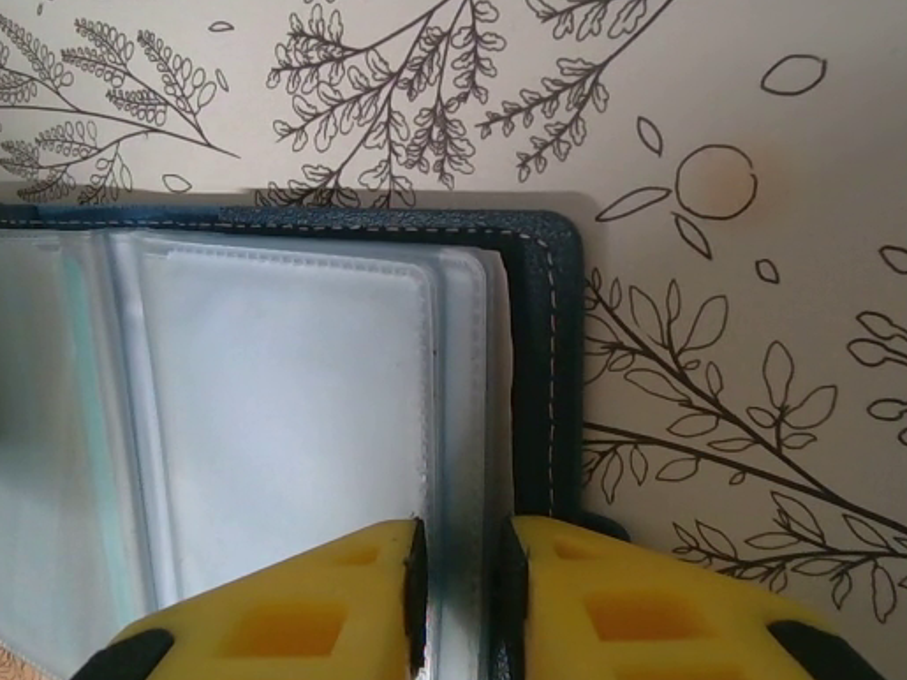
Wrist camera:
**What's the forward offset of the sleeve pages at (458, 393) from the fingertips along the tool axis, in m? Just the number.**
0.006

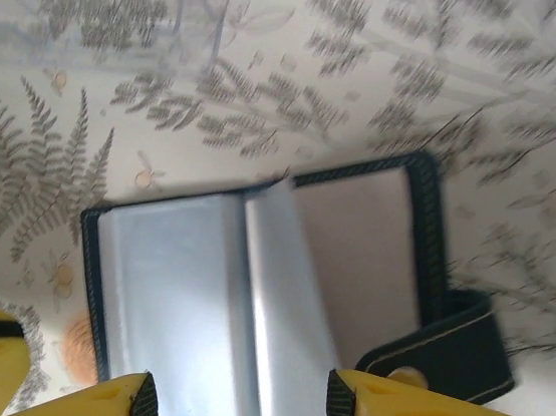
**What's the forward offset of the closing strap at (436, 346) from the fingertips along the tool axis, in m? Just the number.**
0.012

